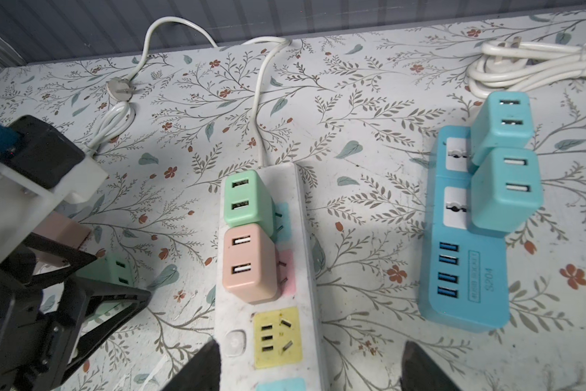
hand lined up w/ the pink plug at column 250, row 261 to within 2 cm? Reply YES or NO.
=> NO
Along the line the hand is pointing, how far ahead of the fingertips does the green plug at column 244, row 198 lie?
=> Still 4.0 in.
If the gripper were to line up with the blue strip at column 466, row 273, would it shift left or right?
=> That's right.
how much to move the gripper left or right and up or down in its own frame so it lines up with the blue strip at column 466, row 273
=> It's 4.3 in right and 1.0 in down in the gripper's frame.
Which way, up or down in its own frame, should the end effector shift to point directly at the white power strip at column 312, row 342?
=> It's down.
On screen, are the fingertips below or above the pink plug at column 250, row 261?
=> The fingertips appear below the pink plug at column 250, row 261 in the photo.
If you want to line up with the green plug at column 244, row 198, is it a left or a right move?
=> Confirmed: left.
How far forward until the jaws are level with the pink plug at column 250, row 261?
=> Estimated 2.5 in.
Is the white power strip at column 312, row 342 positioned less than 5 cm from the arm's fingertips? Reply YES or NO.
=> NO
